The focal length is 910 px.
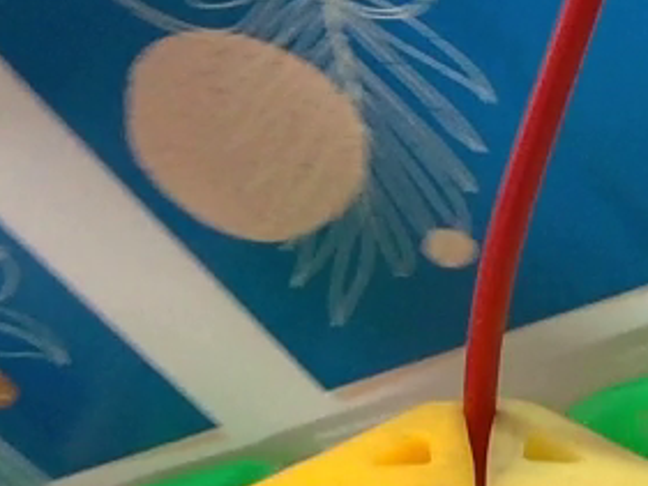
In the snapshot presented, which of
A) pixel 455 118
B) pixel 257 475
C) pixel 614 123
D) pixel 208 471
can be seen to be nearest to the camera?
pixel 614 123

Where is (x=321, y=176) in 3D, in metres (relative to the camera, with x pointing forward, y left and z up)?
(0.622, 0.000, 0.046)

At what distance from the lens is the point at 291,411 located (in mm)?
811

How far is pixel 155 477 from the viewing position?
3.109ft

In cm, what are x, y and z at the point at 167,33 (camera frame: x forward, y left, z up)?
(58.2, 9.8, 13.3)

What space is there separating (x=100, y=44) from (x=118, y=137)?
0.073m

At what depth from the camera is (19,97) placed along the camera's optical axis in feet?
2.161

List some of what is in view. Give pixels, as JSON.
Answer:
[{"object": "red cable", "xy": [543, 150]}]

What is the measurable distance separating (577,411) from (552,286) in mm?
85

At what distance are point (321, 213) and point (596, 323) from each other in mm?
210

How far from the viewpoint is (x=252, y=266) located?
2.307ft

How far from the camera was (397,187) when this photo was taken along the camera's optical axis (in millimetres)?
608

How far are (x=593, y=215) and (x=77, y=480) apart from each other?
641mm

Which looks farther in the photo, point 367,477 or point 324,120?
point 324,120

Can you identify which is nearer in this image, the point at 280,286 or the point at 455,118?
the point at 455,118

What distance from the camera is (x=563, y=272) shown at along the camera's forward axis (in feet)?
2.016

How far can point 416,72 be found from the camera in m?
0.543

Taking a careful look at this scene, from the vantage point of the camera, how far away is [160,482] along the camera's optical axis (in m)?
0.922
